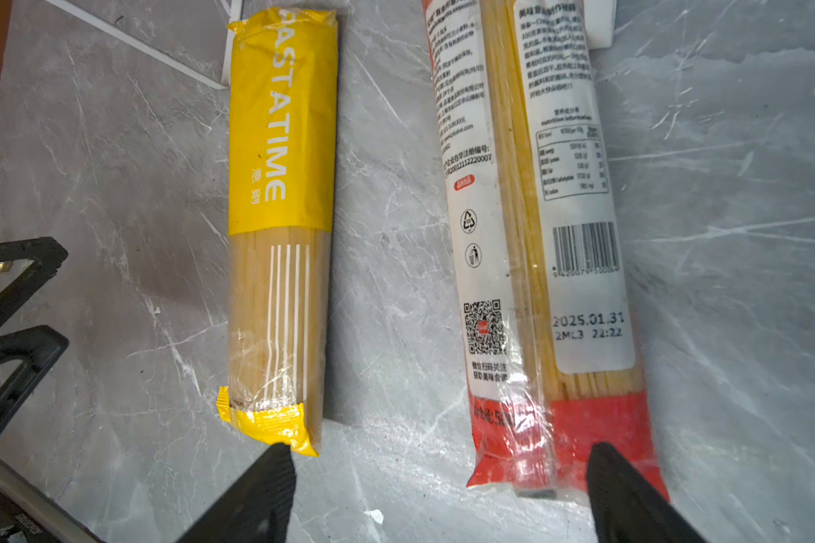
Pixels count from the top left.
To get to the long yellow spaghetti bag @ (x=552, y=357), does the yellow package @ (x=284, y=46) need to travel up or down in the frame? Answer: Down.
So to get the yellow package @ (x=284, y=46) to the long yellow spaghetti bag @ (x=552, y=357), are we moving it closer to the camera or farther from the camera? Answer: Closer.
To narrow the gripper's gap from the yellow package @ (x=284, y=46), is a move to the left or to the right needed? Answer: Left.
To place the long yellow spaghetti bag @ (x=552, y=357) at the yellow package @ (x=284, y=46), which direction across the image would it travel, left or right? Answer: Left.
